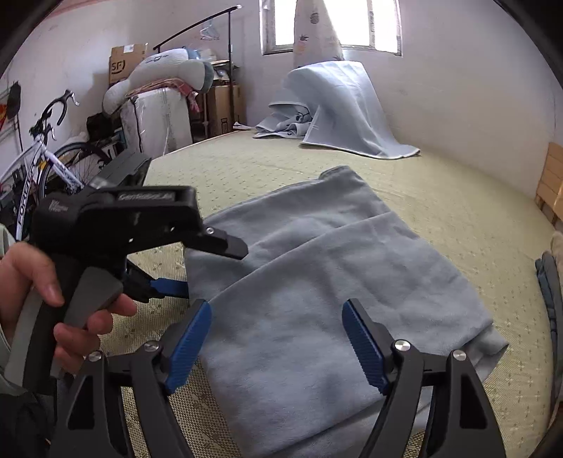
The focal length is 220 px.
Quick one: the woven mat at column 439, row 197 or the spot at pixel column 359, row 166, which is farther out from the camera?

The spot at pixel column 359, row 166

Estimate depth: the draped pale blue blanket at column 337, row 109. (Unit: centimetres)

81.3 centimetres

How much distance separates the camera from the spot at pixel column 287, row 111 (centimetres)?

101.5 centimetres

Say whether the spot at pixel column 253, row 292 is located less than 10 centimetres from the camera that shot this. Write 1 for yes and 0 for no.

0

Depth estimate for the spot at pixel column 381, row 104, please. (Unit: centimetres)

101.6 centimetres

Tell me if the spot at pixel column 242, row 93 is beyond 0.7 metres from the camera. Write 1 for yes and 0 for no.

1

